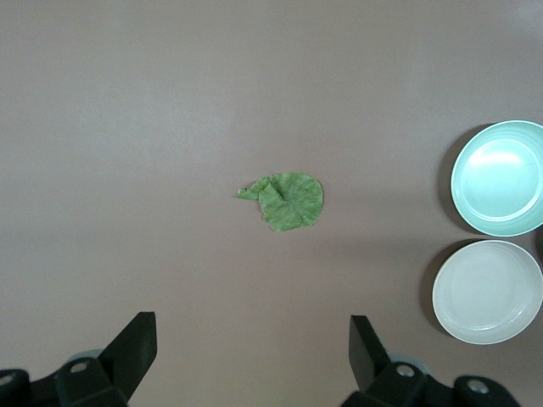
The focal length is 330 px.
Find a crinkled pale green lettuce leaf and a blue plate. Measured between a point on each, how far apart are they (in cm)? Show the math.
Crinkled pale green lettuce leaf: at (289, 197), depth: about 58.6 cm
Blue plate: at (496, 180), depth: about 57.6 cm
Gap in the image plane: about 36.7 cm
Depth gap = 58.6 - 57.6 = 1.0 cm
Total distance = sqrt(gap in the image plane^2 + depth gap^2) = sqrt(36.7^2 + 1.0^2) = 36.7 cm
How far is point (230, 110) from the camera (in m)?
0.57
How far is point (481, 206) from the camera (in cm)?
58.1
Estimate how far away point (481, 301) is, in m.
0.61
